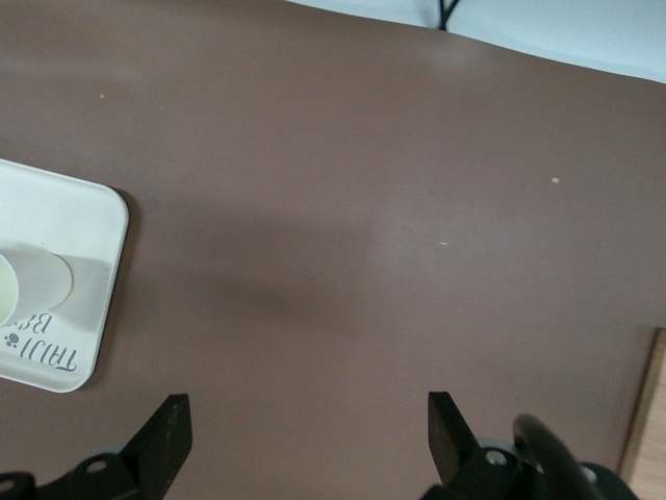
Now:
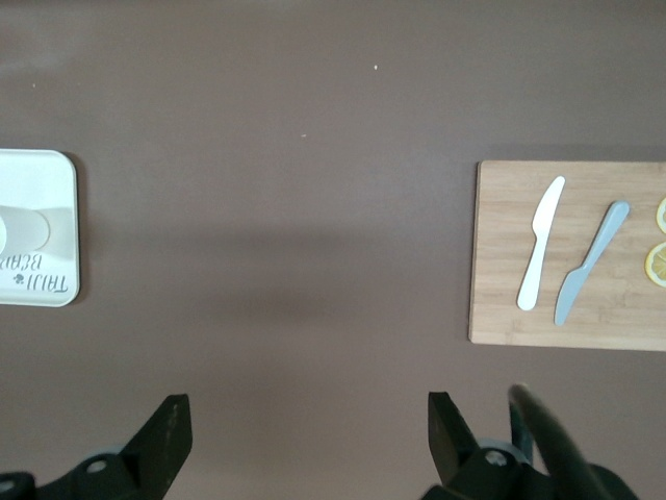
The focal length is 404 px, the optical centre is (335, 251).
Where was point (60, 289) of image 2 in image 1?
[66, 366]
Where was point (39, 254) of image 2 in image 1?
[48, 314]
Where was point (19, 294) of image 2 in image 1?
[9, 362]
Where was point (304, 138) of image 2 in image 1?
[444, 245]
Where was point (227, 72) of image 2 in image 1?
[362, 139]
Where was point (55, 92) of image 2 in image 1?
[128, 111]
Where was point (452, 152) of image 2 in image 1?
[629, 307]
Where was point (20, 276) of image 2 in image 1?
[14, 337]
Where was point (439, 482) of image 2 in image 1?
on the gripper
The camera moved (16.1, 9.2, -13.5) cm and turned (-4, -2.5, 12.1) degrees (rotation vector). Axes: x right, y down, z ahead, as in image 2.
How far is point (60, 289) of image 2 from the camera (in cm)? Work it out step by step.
In image 1: (66, 366)
Lens distortion: small
Without the rotation = (66, 366) rotated by (4, 2.5, -12.1) degrees = (121, 383)
Parallax in y = 383 - 289 = 94 px
Pixels from centre = 383 - 251 = 132 px
Depth = (focal length * move down - pixels from centre * move ahead) / parallax = (404 * 9.2 - 132 * (-13.5)) / 94 = (3716.8 - (-1782)) / 94 = 5498.8 / 94 = 58.5 cm
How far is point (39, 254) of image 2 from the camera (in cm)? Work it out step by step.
In image 1: (48, 314)
Lens distortion: small
Without the rotation = (48, 314) rotated by (4, 2.5, -12.1) degrees = (93, 339)
Parallax in y = 339 - 254 = 85 px
Pixels from centre = 339 - 251 = 88 px
Depth = (focal length * move down - pixels from centre * move ahead) / parallax = (404 * 9.2 - 88 * (-13.5)) / 85 = (3716.8 - (-1188)) / 85 = 4904.8 / 85 = 57.7 cm
